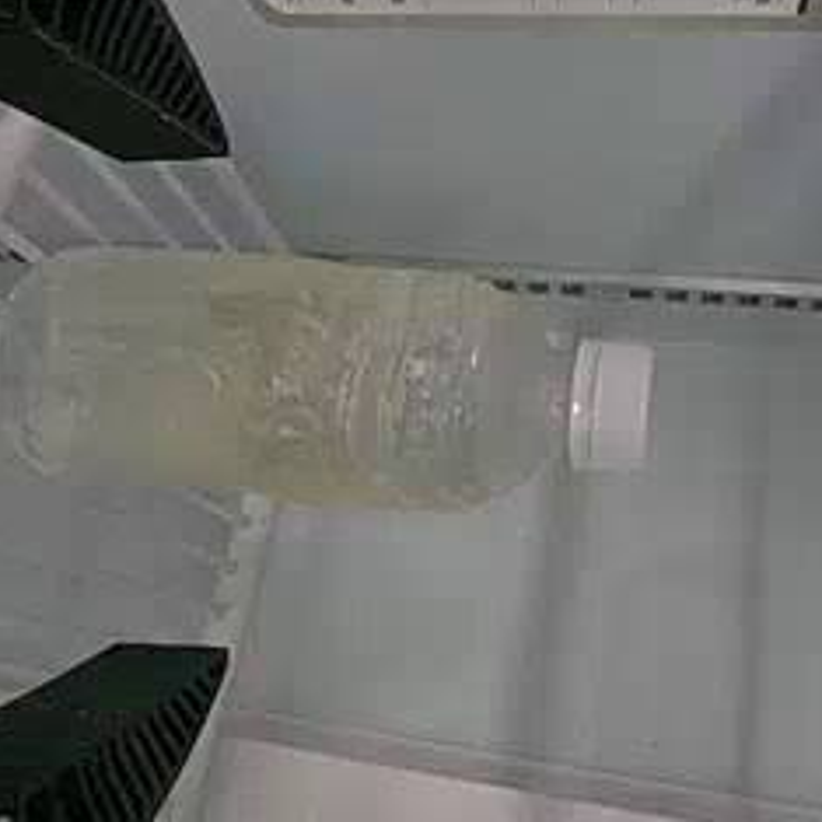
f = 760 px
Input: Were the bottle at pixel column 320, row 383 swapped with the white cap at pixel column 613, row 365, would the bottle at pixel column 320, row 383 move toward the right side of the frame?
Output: yes
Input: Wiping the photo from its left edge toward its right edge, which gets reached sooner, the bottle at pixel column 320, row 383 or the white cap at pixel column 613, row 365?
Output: the bottle
